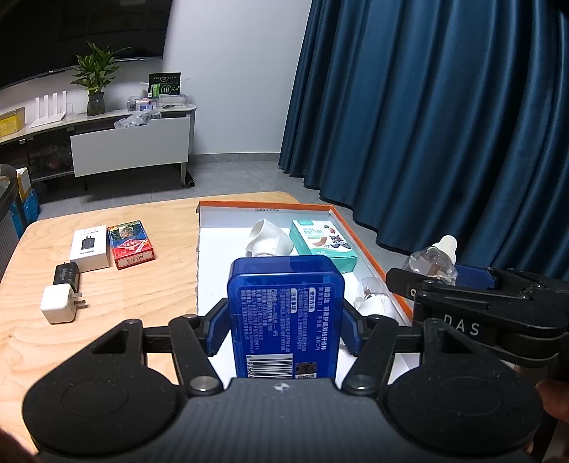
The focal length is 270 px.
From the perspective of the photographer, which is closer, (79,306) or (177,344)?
(177,344)

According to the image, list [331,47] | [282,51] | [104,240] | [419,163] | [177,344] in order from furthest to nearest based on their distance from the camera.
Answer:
1. [282,51]
2. [331,47]
3. [419,163]
4. [104,240]
5. [177,344]

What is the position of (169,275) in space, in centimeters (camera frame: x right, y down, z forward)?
(-14.2, 3.9, 31.0)

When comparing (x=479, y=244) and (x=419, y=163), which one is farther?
(x=419, y=163)

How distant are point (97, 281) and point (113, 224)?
13.8 centimetres

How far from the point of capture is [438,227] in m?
0.972

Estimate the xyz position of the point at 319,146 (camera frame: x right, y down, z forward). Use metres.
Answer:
(0.213, -0.565, 1.453)

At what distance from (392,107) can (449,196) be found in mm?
465

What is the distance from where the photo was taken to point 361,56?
3.362ft

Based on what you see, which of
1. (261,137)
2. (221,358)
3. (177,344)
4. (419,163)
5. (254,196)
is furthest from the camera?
(261,137)

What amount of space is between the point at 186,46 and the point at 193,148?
27.02 inches

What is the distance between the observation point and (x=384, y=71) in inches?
39.04

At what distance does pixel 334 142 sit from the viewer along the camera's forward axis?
4.401 ft

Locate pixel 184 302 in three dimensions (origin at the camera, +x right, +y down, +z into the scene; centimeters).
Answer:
(-11.1, 6.5, 28.1)

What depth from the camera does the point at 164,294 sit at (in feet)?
0.933

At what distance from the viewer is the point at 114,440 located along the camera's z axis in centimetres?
3.4

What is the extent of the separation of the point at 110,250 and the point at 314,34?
163.8 cm

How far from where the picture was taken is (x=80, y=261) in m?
0.266

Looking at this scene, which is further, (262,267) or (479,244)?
(479,244)

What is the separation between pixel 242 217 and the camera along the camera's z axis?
409 mm

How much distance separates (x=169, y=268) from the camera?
12.58 inches

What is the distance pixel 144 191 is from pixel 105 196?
0.731 ft

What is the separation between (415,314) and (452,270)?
0.072 meters
